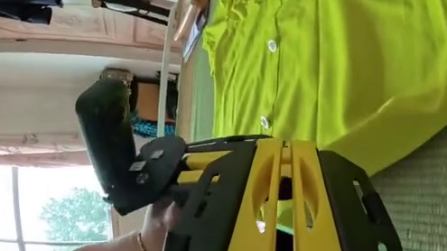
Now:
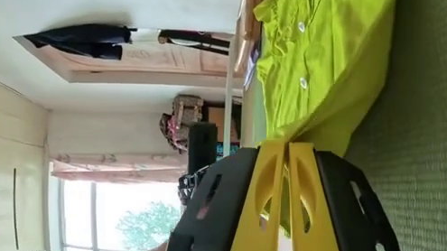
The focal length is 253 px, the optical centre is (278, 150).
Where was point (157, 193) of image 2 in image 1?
[80, 178]
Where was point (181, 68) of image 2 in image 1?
[112, 37]
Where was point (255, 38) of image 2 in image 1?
[202, 3]
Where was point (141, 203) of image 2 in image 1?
[64, 189]
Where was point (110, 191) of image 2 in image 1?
[32, 176]
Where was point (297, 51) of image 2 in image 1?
[262, 13]
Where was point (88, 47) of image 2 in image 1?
[16, 8]
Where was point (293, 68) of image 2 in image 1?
[254, 32]
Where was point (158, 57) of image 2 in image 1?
[89, 23]
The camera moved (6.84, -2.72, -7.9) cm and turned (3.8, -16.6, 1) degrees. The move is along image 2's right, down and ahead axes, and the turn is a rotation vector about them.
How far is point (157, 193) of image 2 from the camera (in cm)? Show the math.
In image 1: (80, 178)
Lens distortion: too large to triangulate
Estimated depth ≈ 419.1 cm
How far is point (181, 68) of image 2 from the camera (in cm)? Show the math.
In image 1: (112, 37)
Lens distortion: too large to triangulate
Estimated depth ≈ 266.7 cm
